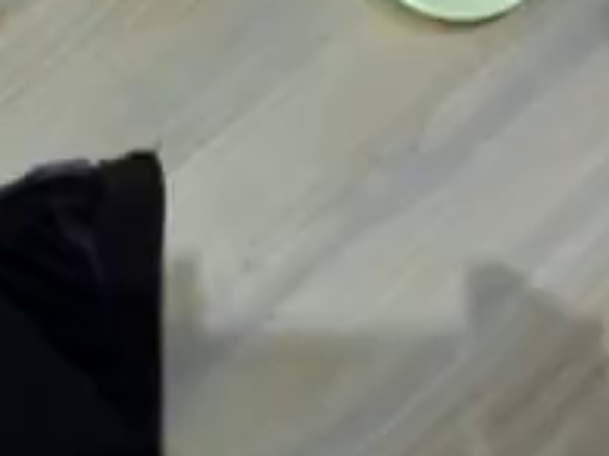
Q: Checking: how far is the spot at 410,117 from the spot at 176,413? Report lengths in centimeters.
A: Roughly 14.4 centimeters in a straight line.
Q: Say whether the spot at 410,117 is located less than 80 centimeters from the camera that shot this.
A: Yes.
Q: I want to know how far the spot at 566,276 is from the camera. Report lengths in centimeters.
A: Somewhere near 44.6 centimeters.
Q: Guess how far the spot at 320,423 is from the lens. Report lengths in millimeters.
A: The depth is 429 millimeters.
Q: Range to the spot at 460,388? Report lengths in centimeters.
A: Approximately 43.6 centimeters.
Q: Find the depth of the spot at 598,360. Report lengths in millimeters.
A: About 442 millimeters.
